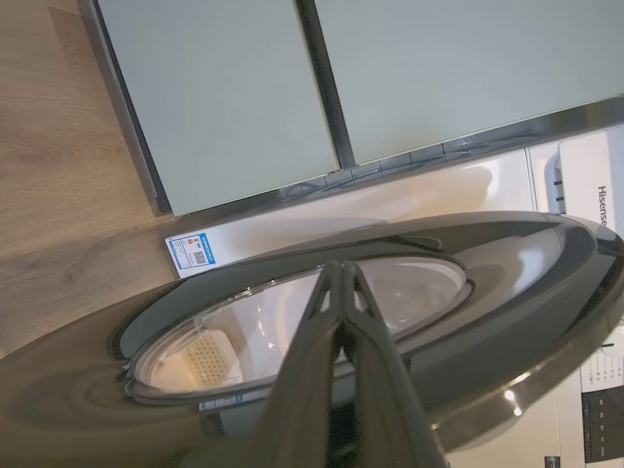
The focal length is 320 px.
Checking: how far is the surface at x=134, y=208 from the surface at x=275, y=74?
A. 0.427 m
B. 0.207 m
A.
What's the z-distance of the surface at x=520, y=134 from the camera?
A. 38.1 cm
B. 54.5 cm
A.
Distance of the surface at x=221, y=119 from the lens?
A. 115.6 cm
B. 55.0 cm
B.
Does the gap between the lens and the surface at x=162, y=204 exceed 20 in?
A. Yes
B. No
A.
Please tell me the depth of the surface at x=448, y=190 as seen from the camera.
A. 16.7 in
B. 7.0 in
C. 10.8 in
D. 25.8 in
A.
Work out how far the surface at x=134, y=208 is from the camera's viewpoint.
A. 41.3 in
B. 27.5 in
B.
